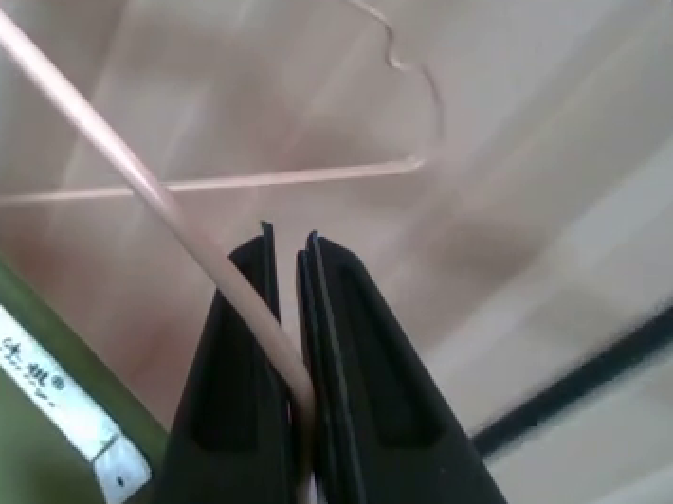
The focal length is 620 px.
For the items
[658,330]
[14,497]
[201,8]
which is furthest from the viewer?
[201,8]

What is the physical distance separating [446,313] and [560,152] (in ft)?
0.705

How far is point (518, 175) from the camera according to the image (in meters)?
0.594

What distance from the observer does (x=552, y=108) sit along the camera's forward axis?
0.554 meters

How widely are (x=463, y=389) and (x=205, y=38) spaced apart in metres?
0.511

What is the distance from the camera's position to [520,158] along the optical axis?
1.913ft

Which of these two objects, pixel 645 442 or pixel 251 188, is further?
pixel 645 442

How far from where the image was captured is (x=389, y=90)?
1.812ft

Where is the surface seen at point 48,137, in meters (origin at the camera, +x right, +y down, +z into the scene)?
(-0.306, -0.123, 0.621)

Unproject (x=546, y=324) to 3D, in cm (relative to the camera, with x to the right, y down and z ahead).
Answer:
(22.7, 8.1, 70.7)

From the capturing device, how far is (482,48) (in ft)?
1.725

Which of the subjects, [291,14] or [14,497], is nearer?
[14,497]

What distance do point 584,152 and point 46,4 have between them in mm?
493

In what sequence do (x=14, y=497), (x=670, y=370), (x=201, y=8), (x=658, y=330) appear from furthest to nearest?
1. (x=670, y=370)
2. (x=201, y=8)
3. (x=658, y=330)
4. (x=14, y=497)

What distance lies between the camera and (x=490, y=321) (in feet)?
2.316

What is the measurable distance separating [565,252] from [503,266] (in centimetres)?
5.9

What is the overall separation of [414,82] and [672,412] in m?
0.528

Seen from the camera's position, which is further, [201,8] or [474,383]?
[474,383]

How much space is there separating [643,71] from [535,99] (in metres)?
0.079

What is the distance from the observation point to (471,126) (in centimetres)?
56.9

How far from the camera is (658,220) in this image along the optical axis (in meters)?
0.614

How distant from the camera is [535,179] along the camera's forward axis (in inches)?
23.44

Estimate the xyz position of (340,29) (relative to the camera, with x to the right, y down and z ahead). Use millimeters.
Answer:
(2, -184, 523)
